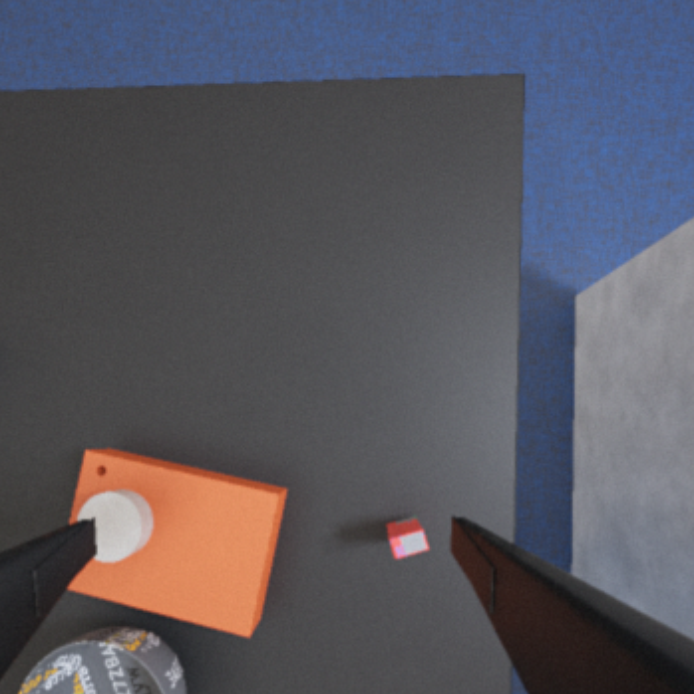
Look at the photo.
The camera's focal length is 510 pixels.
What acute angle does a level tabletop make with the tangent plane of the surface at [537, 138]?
0 deg
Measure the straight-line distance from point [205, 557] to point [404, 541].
132 millimeters
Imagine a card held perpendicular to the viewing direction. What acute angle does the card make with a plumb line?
80 deg
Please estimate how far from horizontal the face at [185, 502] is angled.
0 deg
